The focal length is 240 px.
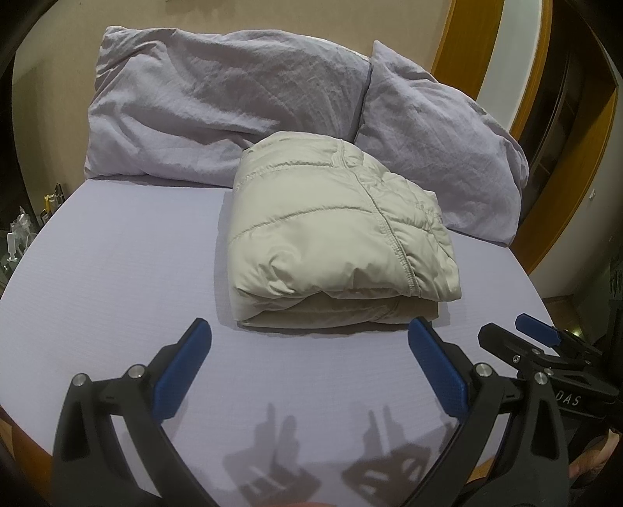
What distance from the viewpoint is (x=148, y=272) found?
254 mm

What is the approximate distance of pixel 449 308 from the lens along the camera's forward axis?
0.325m

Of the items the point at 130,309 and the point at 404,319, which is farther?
the point at 404,319

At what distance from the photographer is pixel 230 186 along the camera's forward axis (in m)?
0.426

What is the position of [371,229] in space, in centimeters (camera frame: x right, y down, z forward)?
(6.1, -2.5, 23.3)

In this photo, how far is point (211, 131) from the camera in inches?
14.83

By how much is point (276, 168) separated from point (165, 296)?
203 mm

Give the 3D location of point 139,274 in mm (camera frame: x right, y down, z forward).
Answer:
(-217, 25, 247)

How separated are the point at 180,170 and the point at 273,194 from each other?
259 millimetres

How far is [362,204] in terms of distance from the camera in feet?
0.818

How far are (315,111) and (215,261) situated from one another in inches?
12.53

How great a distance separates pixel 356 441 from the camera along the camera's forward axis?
0.567 ft

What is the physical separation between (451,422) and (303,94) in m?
0.542

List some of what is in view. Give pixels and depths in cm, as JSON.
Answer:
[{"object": "bed", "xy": [116, 273], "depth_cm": 23.6}]

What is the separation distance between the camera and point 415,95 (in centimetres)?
37.6

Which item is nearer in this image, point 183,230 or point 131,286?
point 131,286

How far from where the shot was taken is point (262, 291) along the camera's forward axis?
20.7 centimetres
